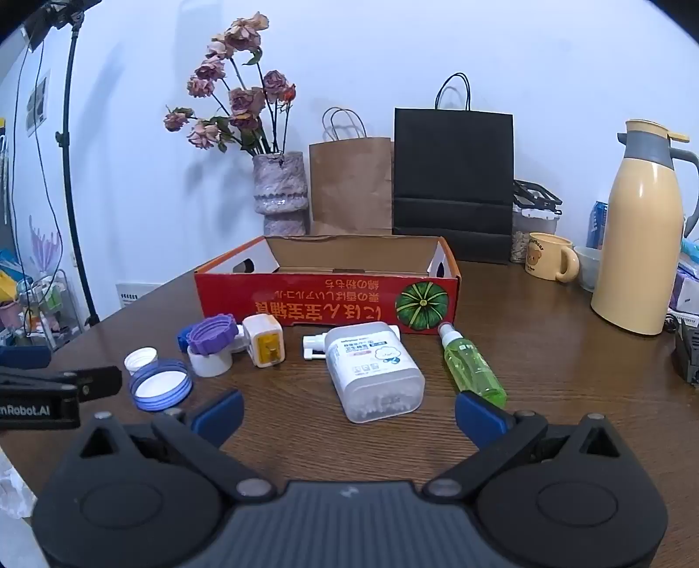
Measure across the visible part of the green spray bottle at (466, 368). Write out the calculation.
True span ≈ 3.2 cm
Endpoints: (453, 378), (483, 358)
Apparent span = √((483 − 453)² + (378 − 358)²) = 36 px
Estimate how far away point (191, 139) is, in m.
0.60
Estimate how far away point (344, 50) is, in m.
0.63
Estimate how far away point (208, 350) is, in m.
0.29
